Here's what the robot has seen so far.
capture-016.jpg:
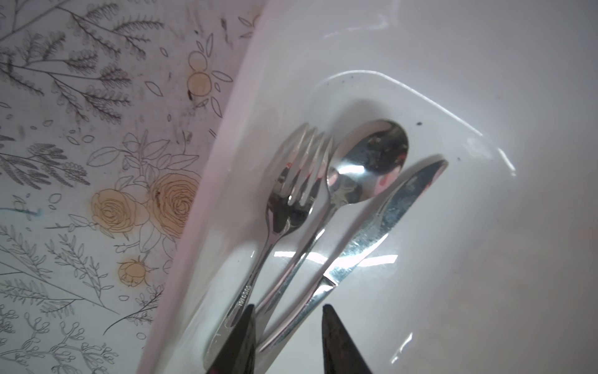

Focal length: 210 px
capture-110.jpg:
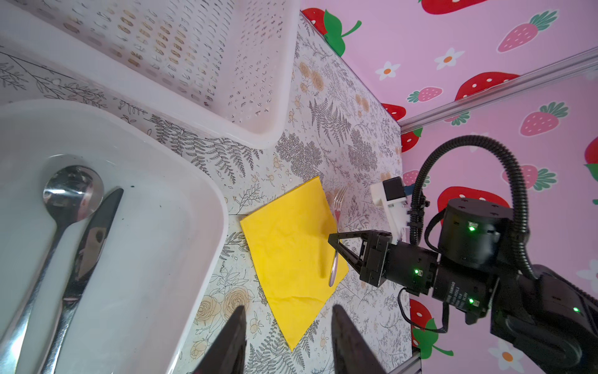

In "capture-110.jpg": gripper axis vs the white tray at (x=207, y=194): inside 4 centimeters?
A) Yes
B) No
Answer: B) No
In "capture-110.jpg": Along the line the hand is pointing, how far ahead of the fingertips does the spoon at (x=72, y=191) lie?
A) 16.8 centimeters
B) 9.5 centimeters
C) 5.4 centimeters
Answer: B) 9.5 centimeters
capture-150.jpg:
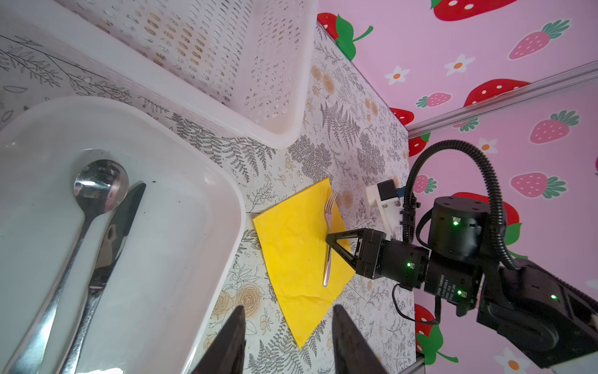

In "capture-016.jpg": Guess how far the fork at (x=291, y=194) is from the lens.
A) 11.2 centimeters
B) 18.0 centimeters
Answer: A) 11.2 centimeters
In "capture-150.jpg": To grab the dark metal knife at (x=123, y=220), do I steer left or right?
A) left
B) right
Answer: A) left
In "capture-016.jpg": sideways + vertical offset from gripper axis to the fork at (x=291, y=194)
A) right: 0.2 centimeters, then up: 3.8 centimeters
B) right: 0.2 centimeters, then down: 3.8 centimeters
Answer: A) right: 0.2 centimeters, then up: 3.8 centimeters
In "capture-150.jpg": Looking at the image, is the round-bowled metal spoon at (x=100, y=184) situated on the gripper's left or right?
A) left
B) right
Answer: A) left
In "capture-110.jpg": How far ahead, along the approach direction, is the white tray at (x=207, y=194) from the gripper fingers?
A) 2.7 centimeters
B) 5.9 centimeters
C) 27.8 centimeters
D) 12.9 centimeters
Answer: D) 12.9 centimeters
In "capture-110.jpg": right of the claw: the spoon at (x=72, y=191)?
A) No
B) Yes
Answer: A) No
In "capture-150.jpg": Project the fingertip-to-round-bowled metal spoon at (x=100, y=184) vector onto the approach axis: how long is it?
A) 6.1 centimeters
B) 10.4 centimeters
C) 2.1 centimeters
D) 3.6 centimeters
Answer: B) 10.4 centimeters
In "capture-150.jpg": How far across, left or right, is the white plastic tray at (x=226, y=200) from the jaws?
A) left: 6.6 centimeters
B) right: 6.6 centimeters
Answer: A) left: 6.6 centimeters
